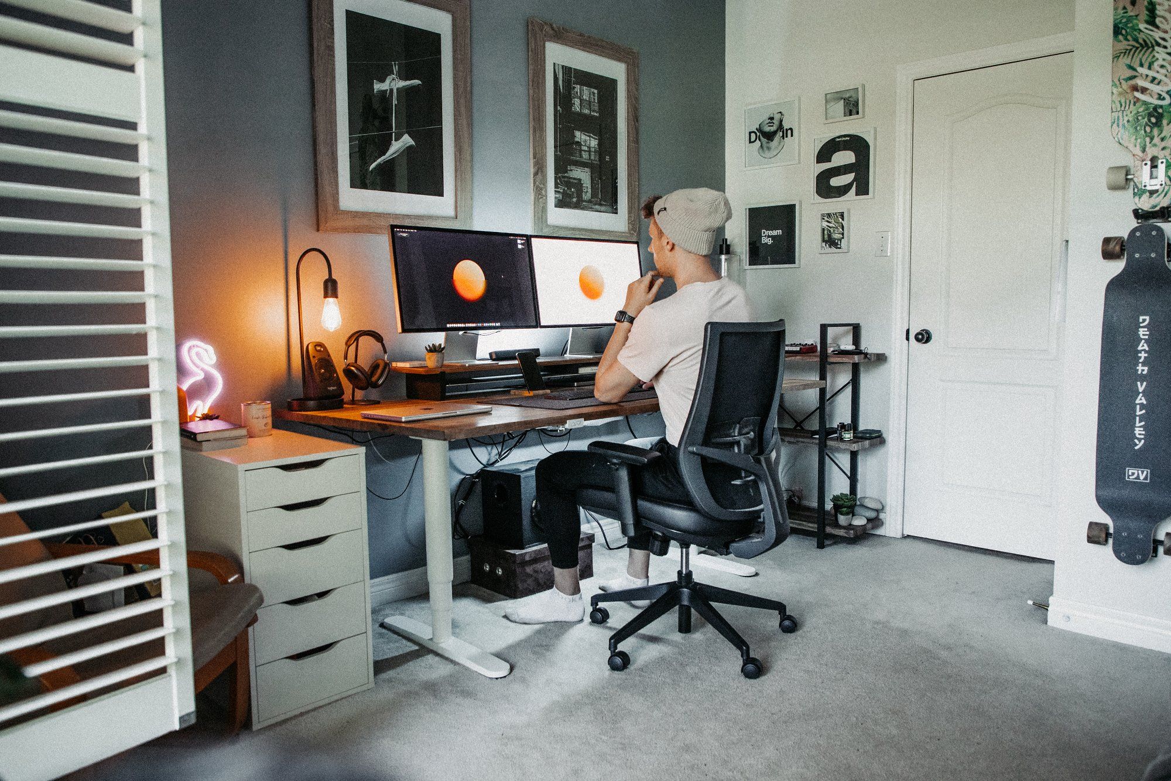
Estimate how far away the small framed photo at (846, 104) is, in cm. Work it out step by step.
Edge pixels: (824, 103), (863, 103)
Actual size parallel to the image plane ≈ 17.9 cm
Size in the image = 863 − 824 = 39 px
Focal length ≈ 820 px
Depth = focal length × actual size / size in the image = 820 × 17.9 / 39 = 376.4 cm
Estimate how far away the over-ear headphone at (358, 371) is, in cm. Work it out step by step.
Edge pixels: (364, 329), (364, 390)
Actual size parallel to the image plane ≈ 19.2 cm
Size in the image = 390 − 329 = 61 px
Depth = focal length × actual size / size in the image = 820 × 19.2 / 61 = 258.1 cm
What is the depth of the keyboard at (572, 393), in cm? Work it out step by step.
Edge pixels: (544, 397), (594, 390)
Actual size parallel to the image plane ≈ 16.0 cm
Size in the image = √((594 − 544)² + (397 − 390)²) = 50 px
Depth = focal length × actual size / size in the image = 820 × 16.0 / 50 = 262.4 cm
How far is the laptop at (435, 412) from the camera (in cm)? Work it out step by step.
Edge pixels: (366, 418), (482, 404)
Actual size parallel to the image plane ≈ 33.0 cm
Size in the image = √((482 − 366)² + (418 − 404)²) = 117 px
Depth = focal length × actual size / size in the image = 820 × 33.0 / 117 = 231.3 cm
